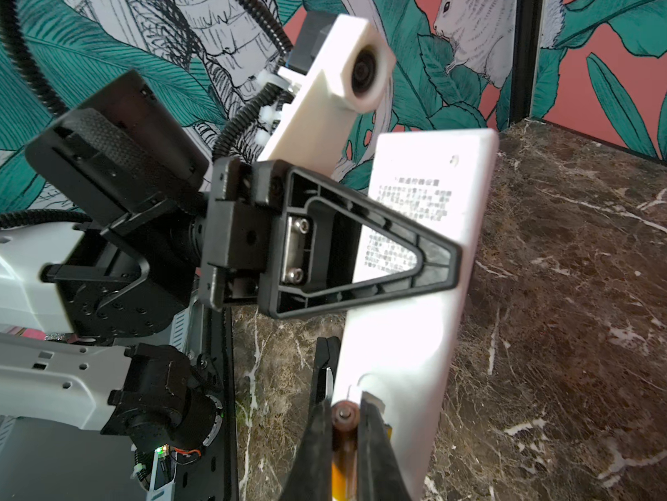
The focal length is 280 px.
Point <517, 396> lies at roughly 288 mm from the camera.
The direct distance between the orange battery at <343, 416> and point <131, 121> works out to 165 mm.
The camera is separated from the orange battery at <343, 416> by 87 mm.
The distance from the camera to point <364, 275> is 126 mm.
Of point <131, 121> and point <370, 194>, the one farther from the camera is point <131, 121>.
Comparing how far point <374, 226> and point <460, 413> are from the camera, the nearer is point <374, 226>.
